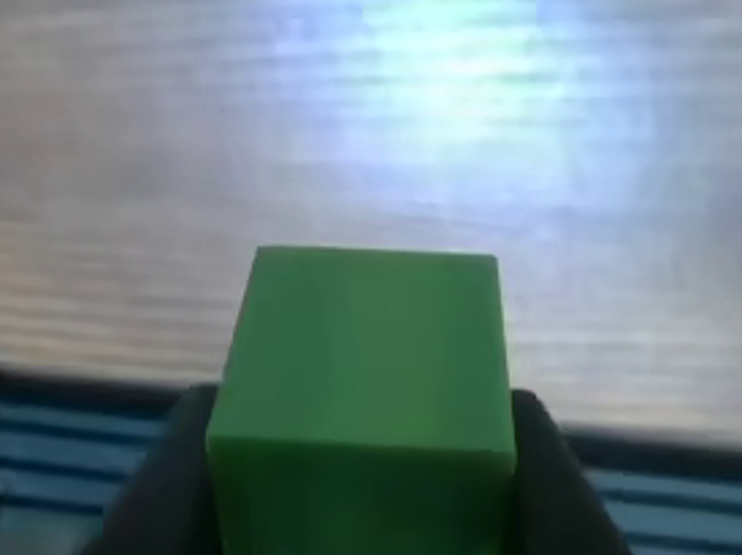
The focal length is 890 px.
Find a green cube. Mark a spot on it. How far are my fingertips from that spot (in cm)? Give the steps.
Where the fingertips would meet: pixel (361, 441), depth ≈ 9.9 cm
Green cube: pixel (358, 431), depth ≈ 7.6 cm
Ahead = object depth − fingertip depth = 7.6 − 9.9 = -2.3 cm
Right of the fingertips ≈ 0.0 cm
Down from the fingertips ≈ -0.8 cm
Total distance = √(ahead² + right² + down²) = √((-2.3)² + 0.0² + (-0.8)²) = 2.4 cm
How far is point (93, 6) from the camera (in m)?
0.29
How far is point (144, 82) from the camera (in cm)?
30.0
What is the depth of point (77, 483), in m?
0.36
